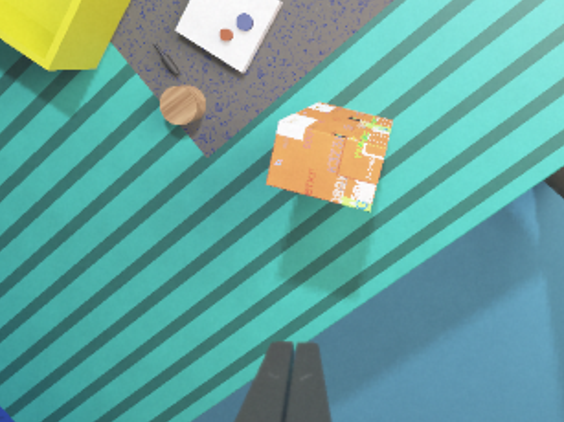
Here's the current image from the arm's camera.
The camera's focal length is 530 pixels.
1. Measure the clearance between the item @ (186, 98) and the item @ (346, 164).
13.2 centimetres
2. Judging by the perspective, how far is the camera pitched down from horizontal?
69°
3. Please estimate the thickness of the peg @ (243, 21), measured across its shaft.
1.9 centimetres
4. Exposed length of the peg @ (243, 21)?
0.7 centimetres
